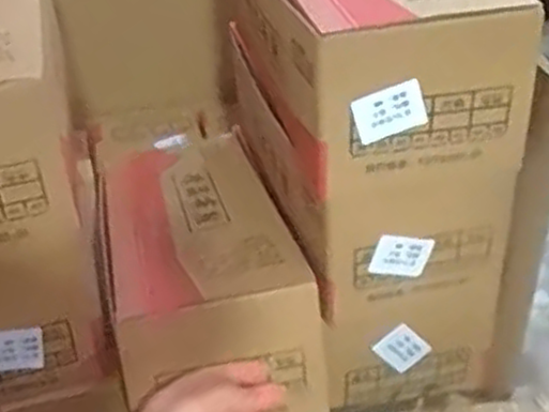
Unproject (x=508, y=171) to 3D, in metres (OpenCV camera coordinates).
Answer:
(0.149, -0.022, 0.514)

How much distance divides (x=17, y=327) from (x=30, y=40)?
0.569 feet

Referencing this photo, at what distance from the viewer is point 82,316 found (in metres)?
0.49

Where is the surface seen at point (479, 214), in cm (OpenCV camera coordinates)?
(13.5, 0.5, 53.2)

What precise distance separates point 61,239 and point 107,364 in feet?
0.34

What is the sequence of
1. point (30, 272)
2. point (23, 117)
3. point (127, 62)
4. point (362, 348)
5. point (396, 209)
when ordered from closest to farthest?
point (23, 117) → point (30, 272) → point (396, 209) → point (362, 348) → point (127, 62)

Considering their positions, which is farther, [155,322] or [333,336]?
[333,336]

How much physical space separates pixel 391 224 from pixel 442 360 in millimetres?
151

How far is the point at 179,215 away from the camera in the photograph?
2.058 feet

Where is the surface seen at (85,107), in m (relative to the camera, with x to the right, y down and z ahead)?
(-0.246, -0.128, 1.021)

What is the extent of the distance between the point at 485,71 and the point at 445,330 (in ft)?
0.72

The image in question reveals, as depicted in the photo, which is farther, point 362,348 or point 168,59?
point 168,59

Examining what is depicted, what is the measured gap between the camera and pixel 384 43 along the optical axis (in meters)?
0.44

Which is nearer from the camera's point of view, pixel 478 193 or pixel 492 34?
pixel 492 34

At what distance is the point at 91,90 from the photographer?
101.6 centimetres

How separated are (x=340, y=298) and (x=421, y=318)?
7.7 cm

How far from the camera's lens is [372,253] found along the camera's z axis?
1.735 feet

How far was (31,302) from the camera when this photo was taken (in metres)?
0.47

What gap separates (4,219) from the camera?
1.420 feet

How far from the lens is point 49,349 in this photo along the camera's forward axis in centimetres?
50.0

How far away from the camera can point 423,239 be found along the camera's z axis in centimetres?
53.4

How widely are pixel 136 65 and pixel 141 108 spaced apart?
0.189ft

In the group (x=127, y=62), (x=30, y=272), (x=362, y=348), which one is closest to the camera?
(x=30, y=272)
